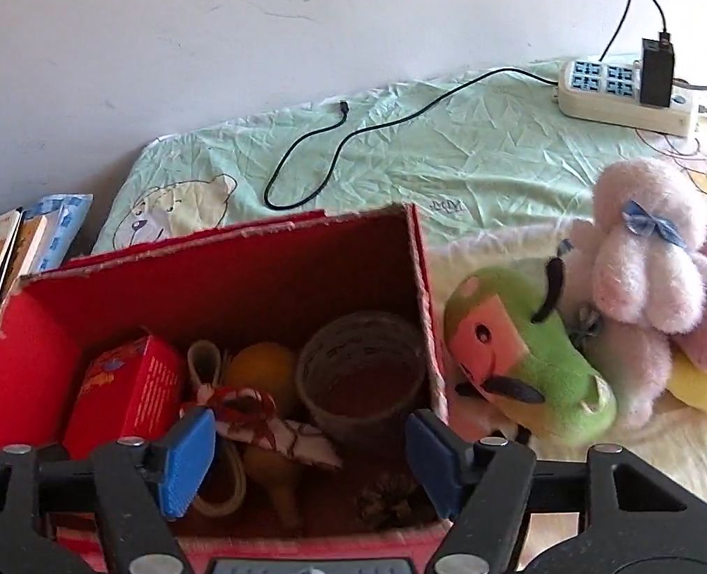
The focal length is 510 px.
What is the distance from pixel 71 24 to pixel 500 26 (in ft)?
1.85

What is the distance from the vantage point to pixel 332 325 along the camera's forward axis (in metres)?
0.34

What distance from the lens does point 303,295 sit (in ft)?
1.15

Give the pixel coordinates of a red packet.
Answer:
(127,387)

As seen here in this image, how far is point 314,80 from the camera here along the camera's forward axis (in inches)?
25.48

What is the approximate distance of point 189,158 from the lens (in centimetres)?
63.9

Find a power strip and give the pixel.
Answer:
(624,98)

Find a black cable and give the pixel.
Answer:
(340, 148)

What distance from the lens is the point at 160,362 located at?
1.135ft

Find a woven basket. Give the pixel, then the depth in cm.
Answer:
(362, 378), 37.1 cm

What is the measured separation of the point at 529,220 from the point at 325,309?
209mm

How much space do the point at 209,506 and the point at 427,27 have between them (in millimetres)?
582

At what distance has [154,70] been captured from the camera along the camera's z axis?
24.47 inches

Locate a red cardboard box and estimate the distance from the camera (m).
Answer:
(33, 340), 0.338 m

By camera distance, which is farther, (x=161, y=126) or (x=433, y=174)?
(x=161, y=126)

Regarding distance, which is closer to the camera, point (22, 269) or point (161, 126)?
point (22, 269)

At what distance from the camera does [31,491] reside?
0.07 metres

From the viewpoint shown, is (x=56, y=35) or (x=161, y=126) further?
(x=161, y=126)

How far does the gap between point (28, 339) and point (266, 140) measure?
39.3 centimetres

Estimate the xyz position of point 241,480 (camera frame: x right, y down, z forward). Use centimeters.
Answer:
(-6.9, 12.2, 30.7)

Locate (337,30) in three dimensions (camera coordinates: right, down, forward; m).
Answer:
(-0.016, -0.321, 0.597)

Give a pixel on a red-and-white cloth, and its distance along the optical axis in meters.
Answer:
(279, 431), 0.308 meters

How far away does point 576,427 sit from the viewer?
26.5cm
